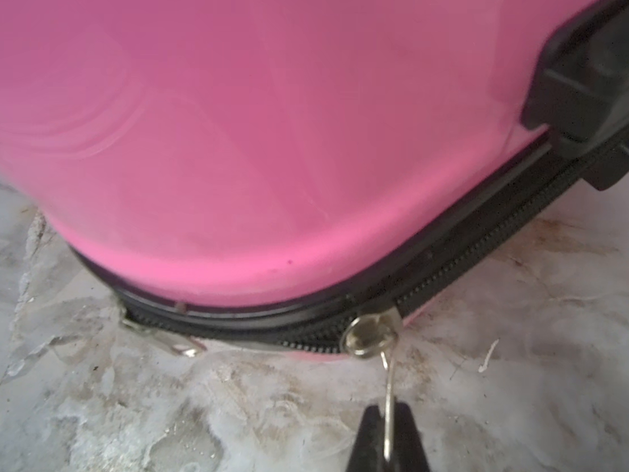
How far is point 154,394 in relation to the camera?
0.219 m

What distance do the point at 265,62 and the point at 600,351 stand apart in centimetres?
20.5

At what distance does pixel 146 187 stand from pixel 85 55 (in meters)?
0.021

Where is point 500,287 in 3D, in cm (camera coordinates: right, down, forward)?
(10.2, 2.6, 19.6)

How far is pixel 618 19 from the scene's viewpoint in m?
0.063

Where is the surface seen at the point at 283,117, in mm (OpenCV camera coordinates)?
(-4, -17, 58)

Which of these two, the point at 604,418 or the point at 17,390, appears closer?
the point at 604,418

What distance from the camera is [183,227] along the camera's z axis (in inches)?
2.93

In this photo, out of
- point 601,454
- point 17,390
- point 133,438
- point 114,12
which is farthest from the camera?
point 17,390

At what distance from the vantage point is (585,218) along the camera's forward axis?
19.9 cm

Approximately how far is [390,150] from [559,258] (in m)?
0.180

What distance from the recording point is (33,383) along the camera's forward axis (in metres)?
0.238

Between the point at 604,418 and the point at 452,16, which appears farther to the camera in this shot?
the point at 604,418

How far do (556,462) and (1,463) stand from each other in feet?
0.855

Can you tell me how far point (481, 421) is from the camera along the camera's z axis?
174 millimetres

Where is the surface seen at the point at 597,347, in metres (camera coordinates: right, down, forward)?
(0.141, 0.053, 0.172)

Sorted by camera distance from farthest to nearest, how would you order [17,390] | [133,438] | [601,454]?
[17,390], [133,438], [601,454]

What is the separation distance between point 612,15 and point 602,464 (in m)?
0.175

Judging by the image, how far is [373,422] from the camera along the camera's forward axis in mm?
88

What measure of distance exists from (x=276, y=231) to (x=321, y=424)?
0.475ft

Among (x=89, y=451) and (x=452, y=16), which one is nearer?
(x=452, y=16)

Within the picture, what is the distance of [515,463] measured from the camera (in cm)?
16.4

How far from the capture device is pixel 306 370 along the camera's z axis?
0.204 meters
